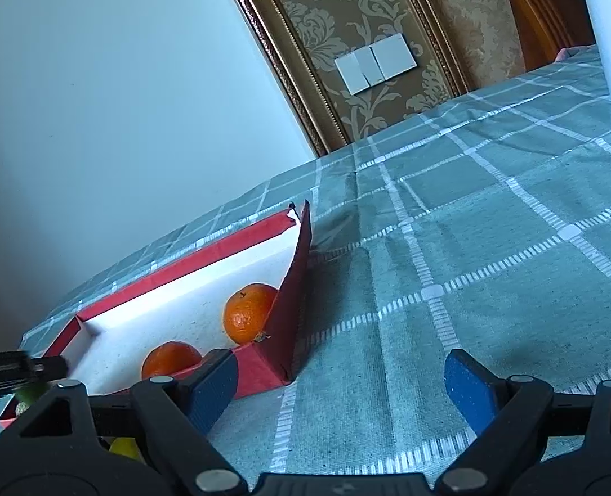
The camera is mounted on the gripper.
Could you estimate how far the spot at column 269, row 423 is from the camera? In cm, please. 20.0cm.
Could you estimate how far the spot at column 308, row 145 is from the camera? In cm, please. 87.9cm.
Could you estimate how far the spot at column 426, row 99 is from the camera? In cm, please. 89.5cm.
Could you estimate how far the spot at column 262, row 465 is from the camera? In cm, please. 17.5cm.
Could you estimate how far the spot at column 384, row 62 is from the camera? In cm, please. 85.2cm.
